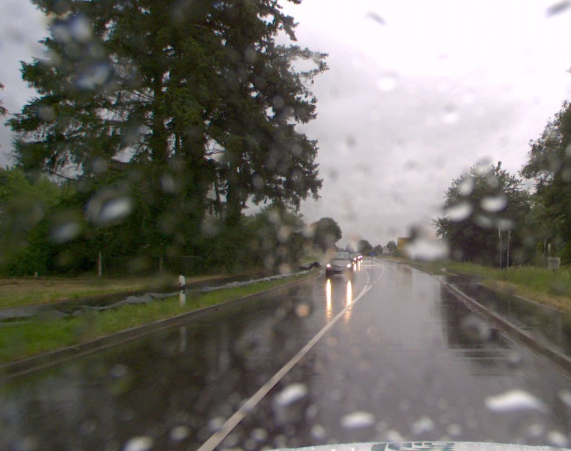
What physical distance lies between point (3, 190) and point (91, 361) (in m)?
74.7

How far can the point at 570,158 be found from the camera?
107 ft

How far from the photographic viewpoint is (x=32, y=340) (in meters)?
8.56

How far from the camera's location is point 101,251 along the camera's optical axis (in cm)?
2894

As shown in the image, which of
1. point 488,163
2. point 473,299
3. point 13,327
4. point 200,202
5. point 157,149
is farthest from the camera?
point 488,163

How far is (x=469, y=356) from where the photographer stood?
22.7ft

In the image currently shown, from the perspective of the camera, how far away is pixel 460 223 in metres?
61.5

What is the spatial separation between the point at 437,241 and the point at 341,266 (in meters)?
33.4

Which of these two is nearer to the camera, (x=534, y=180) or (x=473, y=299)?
(x=473, y=299)

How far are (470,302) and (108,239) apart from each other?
1920 centimetres

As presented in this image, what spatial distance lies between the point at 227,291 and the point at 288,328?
1192cm

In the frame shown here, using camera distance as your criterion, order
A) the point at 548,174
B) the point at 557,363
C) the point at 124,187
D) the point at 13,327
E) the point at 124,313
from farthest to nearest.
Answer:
the point at 548,174
the point at 124,187
the point at 124,313
the point at 13,327
the point at 557,363

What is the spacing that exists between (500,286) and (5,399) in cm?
1849

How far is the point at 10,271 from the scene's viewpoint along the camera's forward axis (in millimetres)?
29540

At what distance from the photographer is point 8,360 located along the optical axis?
314 inches

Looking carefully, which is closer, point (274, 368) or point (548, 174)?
point (274, 368)

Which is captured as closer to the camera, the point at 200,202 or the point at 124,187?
the point at 124,187

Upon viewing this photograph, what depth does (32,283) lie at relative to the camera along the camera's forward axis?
26.2 m

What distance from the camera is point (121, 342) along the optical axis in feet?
33.7

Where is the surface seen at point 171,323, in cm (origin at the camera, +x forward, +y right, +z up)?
(1230, -235, -219)

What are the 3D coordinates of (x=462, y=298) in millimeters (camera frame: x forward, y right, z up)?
(16490, 6115, -2452)

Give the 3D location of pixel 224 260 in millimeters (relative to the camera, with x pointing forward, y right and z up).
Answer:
(27838, -2752, -1844)

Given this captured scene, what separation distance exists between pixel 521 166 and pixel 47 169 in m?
32.3
